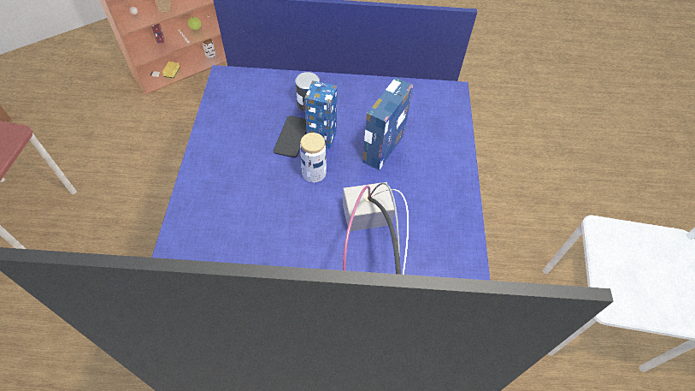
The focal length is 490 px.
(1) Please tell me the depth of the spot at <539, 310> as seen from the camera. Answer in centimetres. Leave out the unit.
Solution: 74
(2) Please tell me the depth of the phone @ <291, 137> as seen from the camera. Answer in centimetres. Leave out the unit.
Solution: 150
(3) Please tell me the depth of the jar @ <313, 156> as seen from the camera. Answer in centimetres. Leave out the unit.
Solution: 131
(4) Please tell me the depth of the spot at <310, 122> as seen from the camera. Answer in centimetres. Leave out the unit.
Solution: 142
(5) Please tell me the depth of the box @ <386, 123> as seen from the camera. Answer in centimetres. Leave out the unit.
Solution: 129
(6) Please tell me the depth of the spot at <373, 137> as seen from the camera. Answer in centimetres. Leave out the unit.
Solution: 135
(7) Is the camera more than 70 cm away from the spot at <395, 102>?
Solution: Yes
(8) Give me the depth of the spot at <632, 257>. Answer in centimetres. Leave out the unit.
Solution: 181
